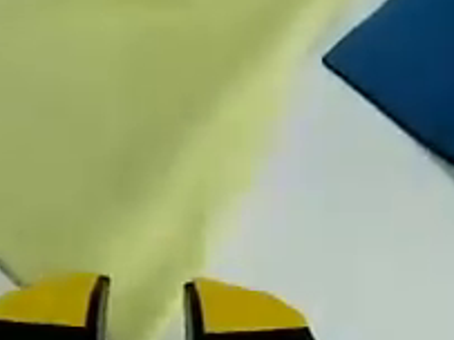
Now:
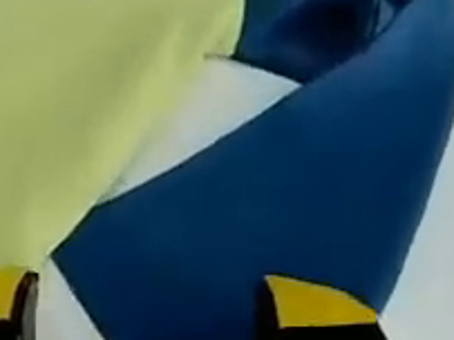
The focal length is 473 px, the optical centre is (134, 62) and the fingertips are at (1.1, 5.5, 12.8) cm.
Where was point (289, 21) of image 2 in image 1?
out of view
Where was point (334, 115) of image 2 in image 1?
out of view
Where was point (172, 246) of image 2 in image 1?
[397, 52]
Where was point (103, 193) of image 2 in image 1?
[336, 36]
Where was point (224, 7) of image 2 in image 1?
out of view
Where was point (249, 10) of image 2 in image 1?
out of view
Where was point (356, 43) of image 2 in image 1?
out of view
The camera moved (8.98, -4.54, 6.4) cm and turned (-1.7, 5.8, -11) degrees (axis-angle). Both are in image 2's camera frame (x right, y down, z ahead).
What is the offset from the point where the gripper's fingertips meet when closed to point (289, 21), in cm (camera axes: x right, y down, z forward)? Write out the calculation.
In image 1: out of view, so can't triangulate
Estimated depth ~ 19.2 cm
Right of the camera ~ 6.5 cm
Down from the camera ~ -1.7 cm
From the fingertips = (right, down, depth) - fingertips = (6.5, -1.7, 19.2) - (1.1, 5.5, 12.8) = (5.4, -7.2, 6.4) cm
Would closing now pinch that exact spot? no
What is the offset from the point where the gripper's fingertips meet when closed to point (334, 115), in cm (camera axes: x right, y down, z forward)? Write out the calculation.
In image 1: out of view, so can't triangulate
Estimated depth ~ 16.5 cm
Right of the camera ~ 7.5 cm
Down from the camera ~ 2.0 cm
From the fingertips = (right, down, depth) - fingertips = (7.5, 2.0, 16.5) - (1.1, 5.5, 12.8) = (6.4, -3.5, 3.7) cm
Would closing now pinch that exact spot? no
